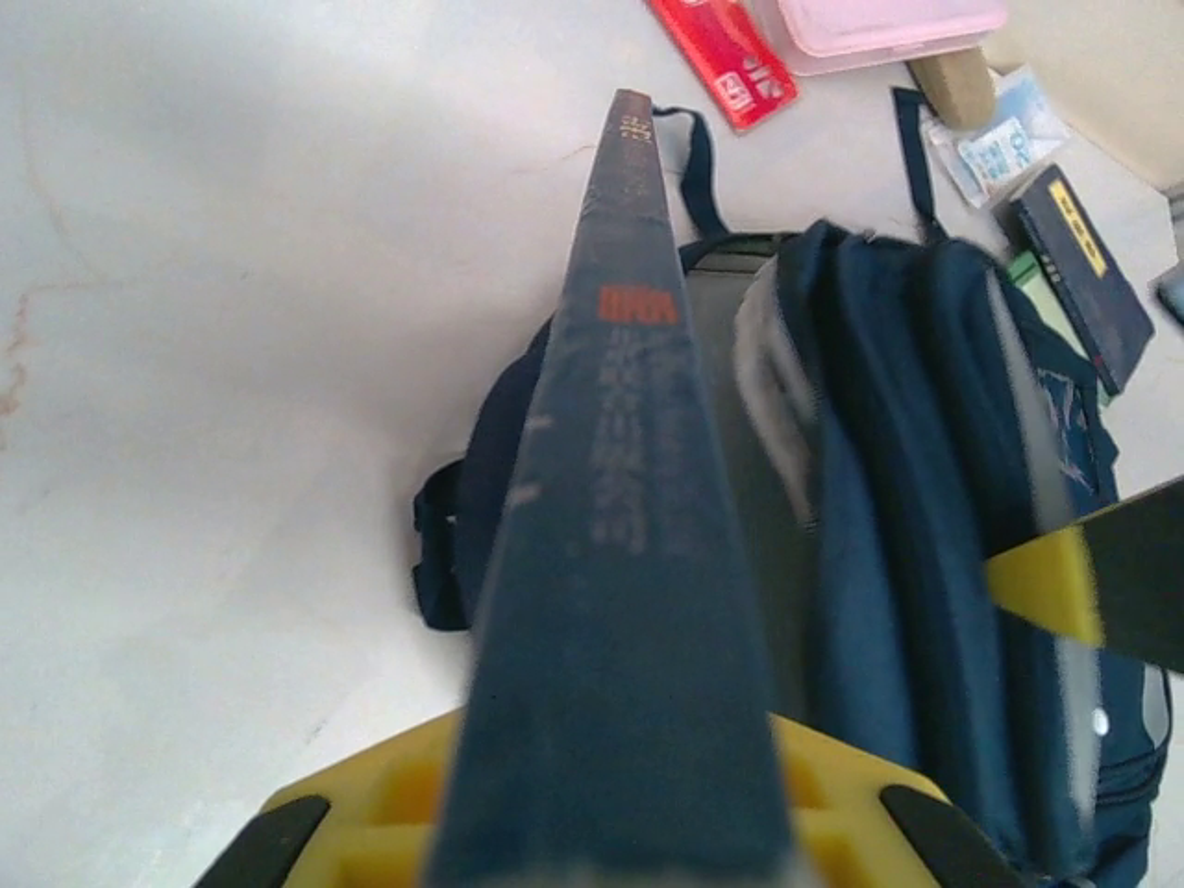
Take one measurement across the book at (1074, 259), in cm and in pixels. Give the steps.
True size ≈ 18.2 cm
Edge pixels: (1032, 182), (1134, 367)
Size in the image = sqrt((1134 - 1032)^2 + (367 - 182)^2) = 211 px
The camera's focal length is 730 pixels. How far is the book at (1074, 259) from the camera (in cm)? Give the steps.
Depth = focal length * true size / size in the image = 730 * 18.2 / 211 = 63.0 cm
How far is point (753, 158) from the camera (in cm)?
47.1
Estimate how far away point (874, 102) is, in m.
0.56
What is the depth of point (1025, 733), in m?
0.23
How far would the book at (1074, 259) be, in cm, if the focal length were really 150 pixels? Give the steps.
Depth = focal length * true size / size in the image = 150 * 18.2 / 211 = 12.9 cm
